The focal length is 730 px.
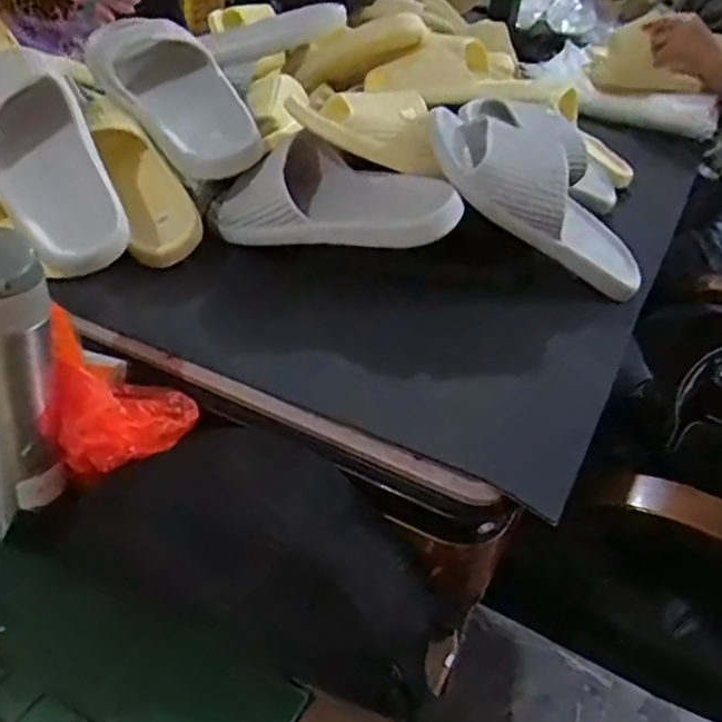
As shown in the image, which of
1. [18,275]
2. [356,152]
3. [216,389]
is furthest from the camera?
[356,152]

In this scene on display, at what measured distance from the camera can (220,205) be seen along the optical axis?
768mm

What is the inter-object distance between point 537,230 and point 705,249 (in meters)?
0.752

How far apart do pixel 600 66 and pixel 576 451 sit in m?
1.143

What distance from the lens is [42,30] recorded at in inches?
36.78

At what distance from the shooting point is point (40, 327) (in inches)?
19.55

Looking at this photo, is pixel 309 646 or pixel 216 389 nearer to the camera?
pixel 309 646

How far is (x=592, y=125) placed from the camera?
4.067ft

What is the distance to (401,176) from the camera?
68.4 centimetres

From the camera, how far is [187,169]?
755 millimetres

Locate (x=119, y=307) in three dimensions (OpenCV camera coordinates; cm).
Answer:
(-22.7, -5.0, 69.0)

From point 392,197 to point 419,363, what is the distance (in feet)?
0.524

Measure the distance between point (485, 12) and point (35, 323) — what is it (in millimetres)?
1454

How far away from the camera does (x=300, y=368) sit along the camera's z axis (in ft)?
2.139

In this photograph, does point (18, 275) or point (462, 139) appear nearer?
point (18, 275)

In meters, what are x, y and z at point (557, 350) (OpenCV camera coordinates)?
(0.178, -0.009, 0.662)

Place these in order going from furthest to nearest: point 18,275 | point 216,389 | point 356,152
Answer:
point 356,152, point 216,389, point 18,275

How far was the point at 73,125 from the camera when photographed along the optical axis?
68.0 centimetres

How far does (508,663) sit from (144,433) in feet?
3.212

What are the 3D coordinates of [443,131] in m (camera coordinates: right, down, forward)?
(0.078, -0.218, 0.697)

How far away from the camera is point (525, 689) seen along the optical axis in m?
1.263

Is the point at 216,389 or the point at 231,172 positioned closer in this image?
the point at 216,389

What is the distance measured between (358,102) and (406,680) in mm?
516
